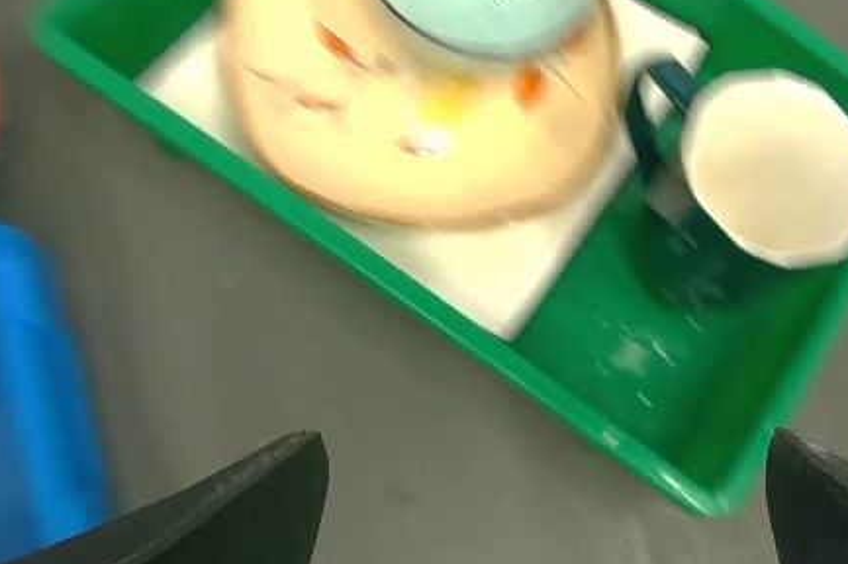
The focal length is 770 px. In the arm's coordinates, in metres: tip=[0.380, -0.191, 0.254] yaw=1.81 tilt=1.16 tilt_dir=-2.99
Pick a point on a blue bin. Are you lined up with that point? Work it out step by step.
Blue bin: pixel (0, 457)
Going straight down, the gripper lands at: (450, 523)
Gap right in the picture ≈ -0.201 m
Gap up in the picture ≈ 0.024 m
Picture right, in the arm's axes = (cos(yaw), sin(yaw)) = (cos(1.81), sin(1.81)) = (-0.237, 0.972)
Picture up, in the arm's axes = (-sin(yaw), cos(yaw)) = (-0.972, -0.237)
Move = gap right × picture right + gap up × picture up = -0.201 × (-0.237, 0.972) + 0.024 × (-0.972, -0.237) = (0.024, -0.201) m
New position = tip + move = (0.380, -0.191) + (0.024, -0.201) = (0.404, -0.392) m
Distance to move = √(0.024² + (-0.201)²) = 0.202 m
Lined up (within 0.02 m)? 0.202 ≥ 0.02, so no
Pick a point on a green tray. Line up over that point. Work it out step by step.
Green tray: pixel (684, 394)
Going straight down, the gripper lands at: (450, 523)
Gap right in the picture ≈ 0.119 m
Gap up in the picture ≈ 0.067 m
Picture right, in the arm's axes = (cos(yaw), sin(yaw)) = (cos(1.81), sin(1.81)) = (-0.237, 0.972)
Picture up, in the arm's axes = (-sin(yaw), cos(yaw)) = (-0.972, -0.237)
Move = gap right × picture right + gap up × picture up = 0.119 × (-0.237, 0.972) + 0.067 × (-0.972, -0.237) = (-0.093, 0.100) m
New position = tip + move = (0.380, -0.191) + (-0.093, 0.100) = (0.287, -0.091) m
Distance to move = √((-0.093)² + 0.100²) = 0.137 m
Lined up before the move (within 0.02 m)? 0.137 ≥ 0.02, so no
